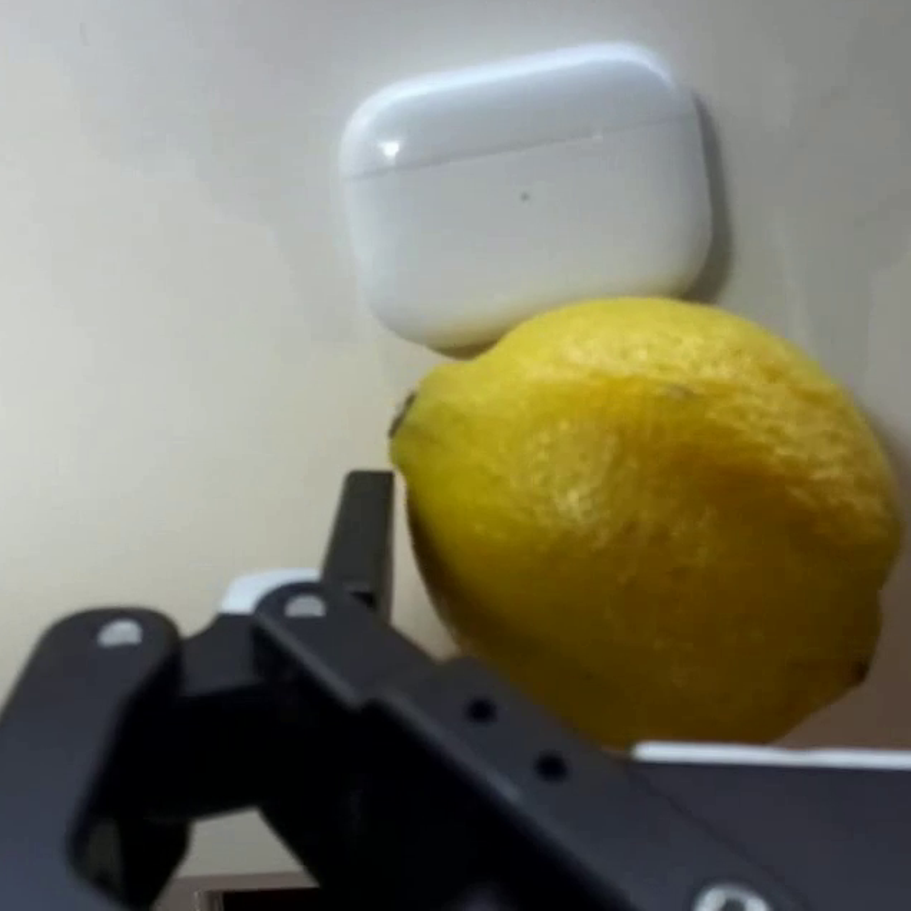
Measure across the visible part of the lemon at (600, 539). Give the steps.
Real span ~ 6.7 cm
Opposite edges: (426, 584), (889, 467)
Span in pixels = sqrt((889 - 426)**2 + (584 - 467)**2) = 478 px
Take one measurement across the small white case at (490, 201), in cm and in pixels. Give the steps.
Real span ~ 5.9 cm
Opposite edges: (351, 229), (704, 159)
Span in pixels = sqrt((704 - 351)**2 + (229 - 159)**2) = 360 px
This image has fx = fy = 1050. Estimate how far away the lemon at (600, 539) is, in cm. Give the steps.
Depth = focal length * real span / span in pixels = 1050 * 6.7 / 478 = 14.7 cm
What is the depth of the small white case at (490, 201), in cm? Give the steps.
Depth = focal length * real span / span in pixels = 1050 * 5.9 / 360 = 17.2 cm
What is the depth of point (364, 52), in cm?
18.2
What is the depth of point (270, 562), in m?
0.196
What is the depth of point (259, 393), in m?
0.192
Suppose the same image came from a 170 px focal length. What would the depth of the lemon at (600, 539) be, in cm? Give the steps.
Depth = focal length * real span / span in pixels = 170 * 6.7 / 478 = 2.4 cm
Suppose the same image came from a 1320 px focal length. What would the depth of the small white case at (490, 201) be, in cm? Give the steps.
Depth = focal length * real span / span in pixels = 1320 * 5.9 / 360 = 21.6 cm
